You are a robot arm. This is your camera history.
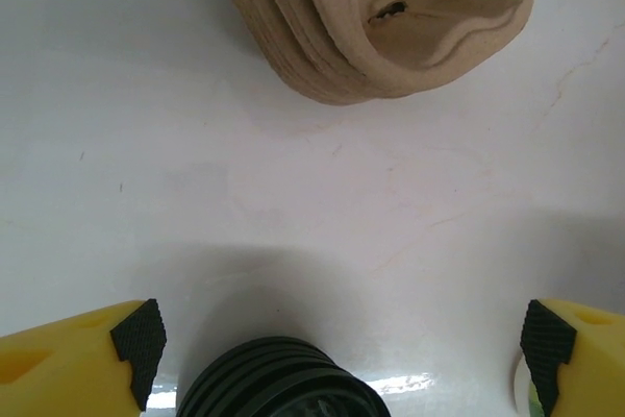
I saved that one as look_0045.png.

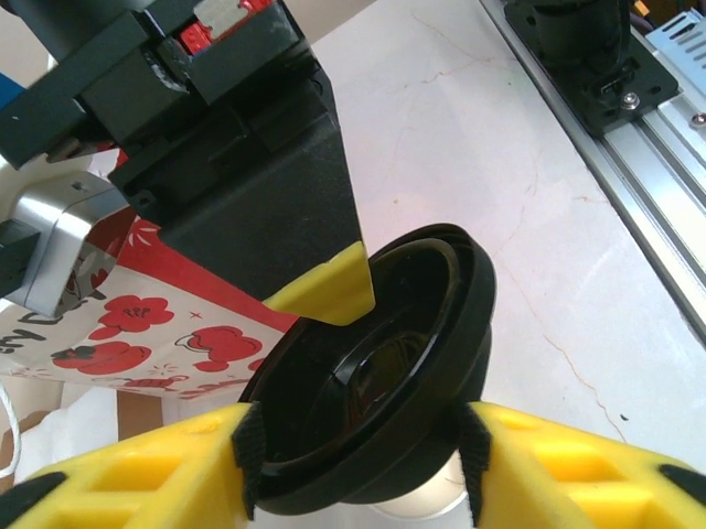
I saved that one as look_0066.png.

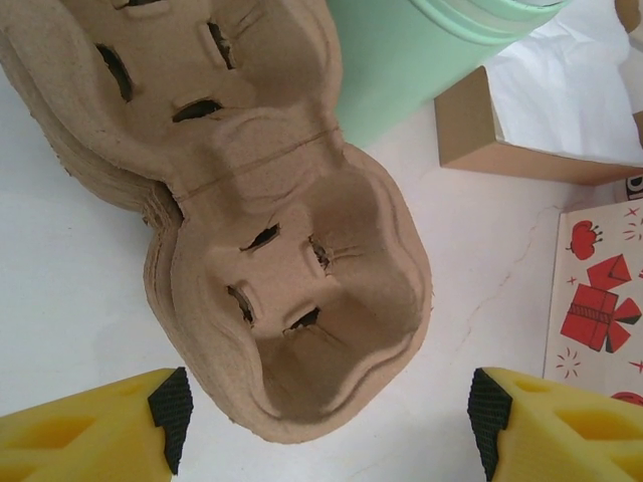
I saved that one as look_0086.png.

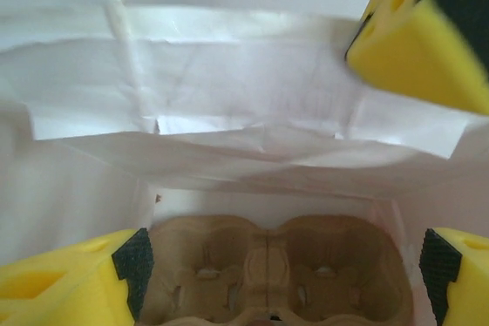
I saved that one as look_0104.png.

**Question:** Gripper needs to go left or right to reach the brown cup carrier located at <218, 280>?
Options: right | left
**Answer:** left

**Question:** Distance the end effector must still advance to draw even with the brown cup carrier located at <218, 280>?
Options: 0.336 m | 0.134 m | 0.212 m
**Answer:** 0.134 m

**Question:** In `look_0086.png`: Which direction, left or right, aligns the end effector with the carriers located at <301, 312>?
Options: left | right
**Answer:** left

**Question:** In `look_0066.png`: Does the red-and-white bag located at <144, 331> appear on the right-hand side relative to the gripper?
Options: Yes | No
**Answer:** No

